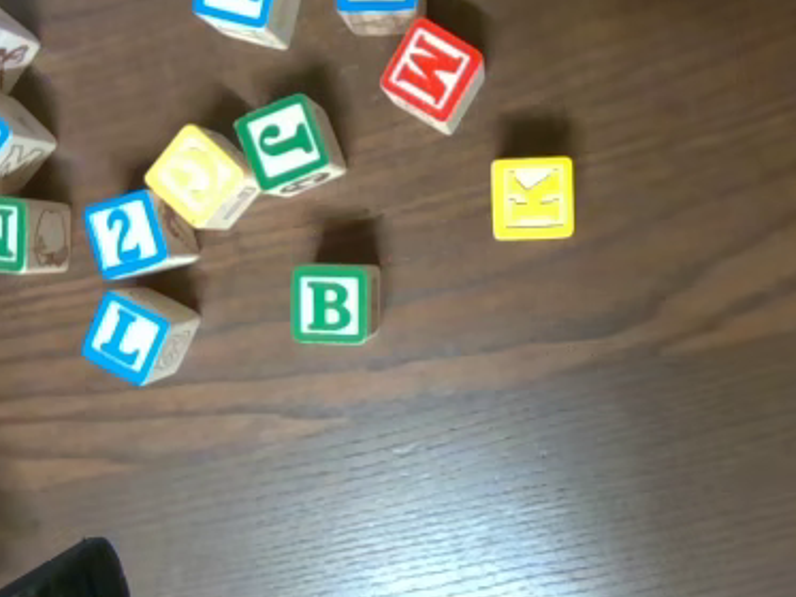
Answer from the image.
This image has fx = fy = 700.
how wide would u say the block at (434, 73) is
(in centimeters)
approximately 3.3 centimeters

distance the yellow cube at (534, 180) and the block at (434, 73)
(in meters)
approximately 0.055 meters

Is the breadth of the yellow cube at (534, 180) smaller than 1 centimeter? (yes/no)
no

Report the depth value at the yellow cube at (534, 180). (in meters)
approximately 0.262 meters

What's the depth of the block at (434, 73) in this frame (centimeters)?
approximately 26.0 centimeters

